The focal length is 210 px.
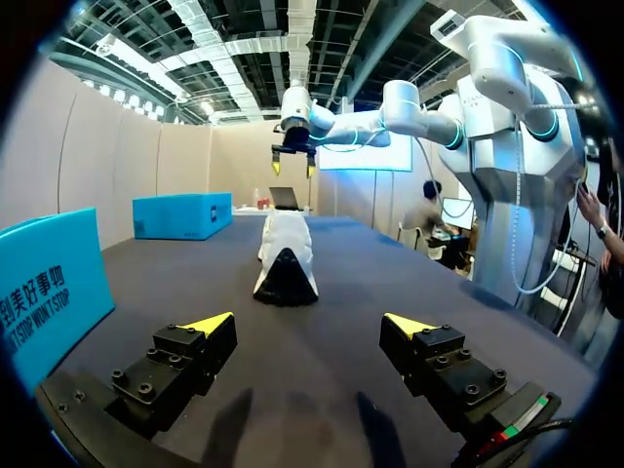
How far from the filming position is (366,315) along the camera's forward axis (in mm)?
250

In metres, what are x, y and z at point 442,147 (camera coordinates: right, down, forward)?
(0.524, -0.362, 0.635)

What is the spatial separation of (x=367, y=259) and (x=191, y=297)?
381 millimetres

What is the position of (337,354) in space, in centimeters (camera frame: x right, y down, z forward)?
(2.8, 11.4, 18.0)

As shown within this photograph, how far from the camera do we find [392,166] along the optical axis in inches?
70.15

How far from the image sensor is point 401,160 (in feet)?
5.648

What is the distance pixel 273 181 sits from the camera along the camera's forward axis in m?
2.533

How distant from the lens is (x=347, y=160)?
2.049m

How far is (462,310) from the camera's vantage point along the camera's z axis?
0.238 metres

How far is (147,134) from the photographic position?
1689mm

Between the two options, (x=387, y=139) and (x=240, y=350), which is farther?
(x=387, y=139)

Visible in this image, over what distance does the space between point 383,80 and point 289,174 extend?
433.2 centimetres

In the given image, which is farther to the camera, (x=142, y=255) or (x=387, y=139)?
(x=387, y=139)

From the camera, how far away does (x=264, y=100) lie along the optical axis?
206.01 inches

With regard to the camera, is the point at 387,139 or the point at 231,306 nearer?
the point at 231,306

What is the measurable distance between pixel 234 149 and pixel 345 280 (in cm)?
274.1

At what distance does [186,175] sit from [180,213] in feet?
7.719

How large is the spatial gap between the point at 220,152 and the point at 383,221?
7.804 feet

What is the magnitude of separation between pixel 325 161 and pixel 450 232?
1.684 meters

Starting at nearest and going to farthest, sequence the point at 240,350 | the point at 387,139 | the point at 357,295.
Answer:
the point at 240,350, the point at 357,295, the point at 387,139

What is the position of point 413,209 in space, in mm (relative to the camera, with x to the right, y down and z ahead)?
(1132, -326, 2028)

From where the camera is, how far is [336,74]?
4228 millimetres

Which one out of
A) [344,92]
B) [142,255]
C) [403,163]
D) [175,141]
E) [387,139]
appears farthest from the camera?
[344,92]
